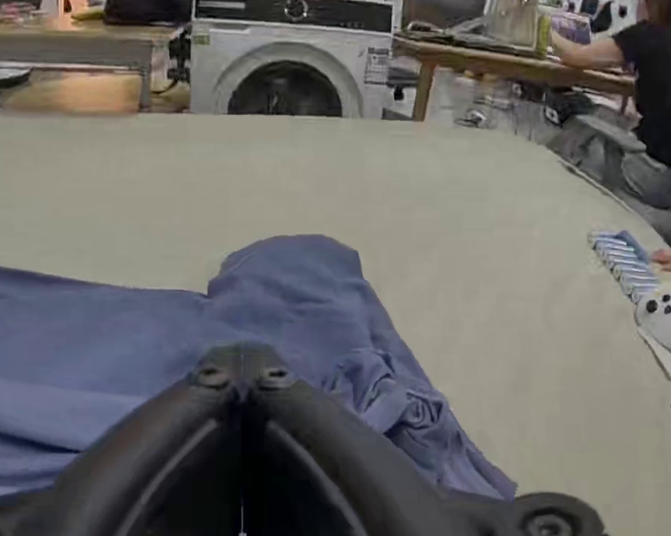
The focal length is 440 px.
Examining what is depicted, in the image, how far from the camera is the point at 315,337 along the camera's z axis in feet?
1.06

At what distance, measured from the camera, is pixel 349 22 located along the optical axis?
1107mm

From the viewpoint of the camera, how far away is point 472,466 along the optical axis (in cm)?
27.0

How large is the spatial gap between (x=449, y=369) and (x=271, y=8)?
3.525 feet

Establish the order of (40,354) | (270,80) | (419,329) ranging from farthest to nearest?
(270,80), (419,329), (40,354)

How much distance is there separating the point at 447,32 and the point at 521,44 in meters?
0.27

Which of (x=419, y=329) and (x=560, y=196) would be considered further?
(x=560, y=196)

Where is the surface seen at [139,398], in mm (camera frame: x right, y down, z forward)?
(-122, 91, 268)

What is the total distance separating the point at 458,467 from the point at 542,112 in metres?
4.40

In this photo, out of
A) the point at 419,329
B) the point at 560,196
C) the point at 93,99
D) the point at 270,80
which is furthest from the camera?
the point at 93,99

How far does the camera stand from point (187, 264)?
0.42 metres

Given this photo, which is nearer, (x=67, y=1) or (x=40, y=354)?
(x=40, y=354)

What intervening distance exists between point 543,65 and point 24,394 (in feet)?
4.88

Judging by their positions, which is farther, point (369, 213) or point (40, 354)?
point (369, 213)

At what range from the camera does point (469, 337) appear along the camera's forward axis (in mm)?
396

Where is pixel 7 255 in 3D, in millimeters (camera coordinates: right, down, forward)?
(-325, 5, 363)

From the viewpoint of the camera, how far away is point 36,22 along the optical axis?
0.86 metres

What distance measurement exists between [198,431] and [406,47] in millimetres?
1284

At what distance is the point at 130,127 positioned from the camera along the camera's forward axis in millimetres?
754

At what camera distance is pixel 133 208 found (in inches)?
19.33

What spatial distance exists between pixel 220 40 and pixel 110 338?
40.89 inches

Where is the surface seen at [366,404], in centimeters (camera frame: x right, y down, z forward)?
(2.2, 9.1, 29.0)

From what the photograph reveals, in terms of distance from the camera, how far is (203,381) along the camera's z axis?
0.10 meters
